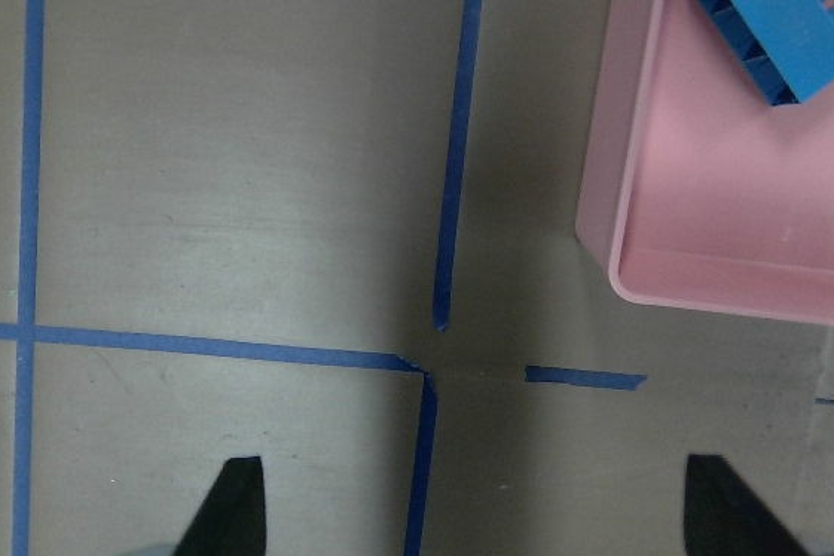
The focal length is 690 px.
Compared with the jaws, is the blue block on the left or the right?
right
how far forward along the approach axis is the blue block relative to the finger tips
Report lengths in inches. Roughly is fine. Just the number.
8
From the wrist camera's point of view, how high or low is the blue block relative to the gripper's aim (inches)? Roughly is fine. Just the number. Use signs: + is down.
-5
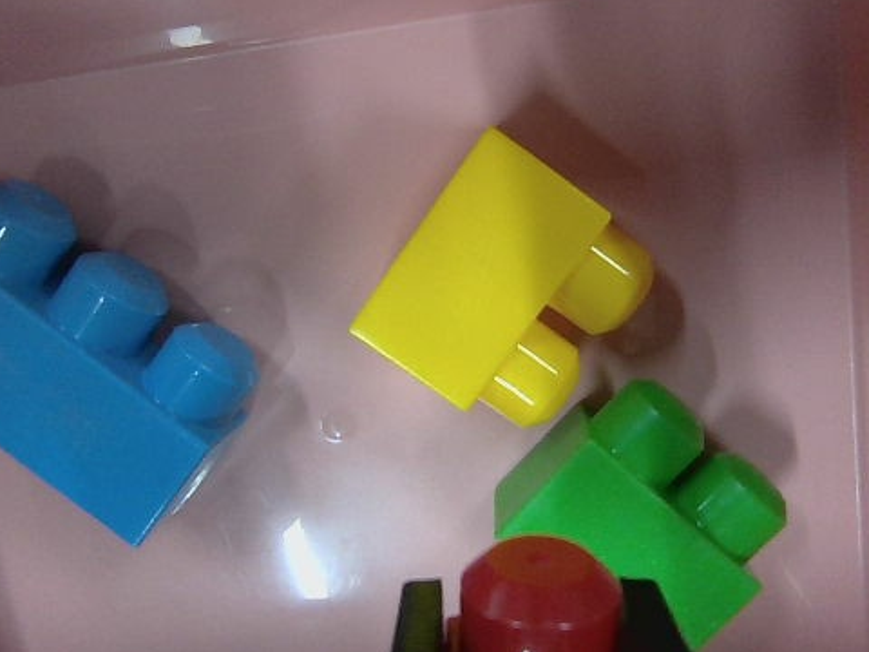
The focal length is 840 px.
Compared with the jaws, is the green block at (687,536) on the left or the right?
right
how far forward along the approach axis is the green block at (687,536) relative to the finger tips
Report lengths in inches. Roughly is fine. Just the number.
2
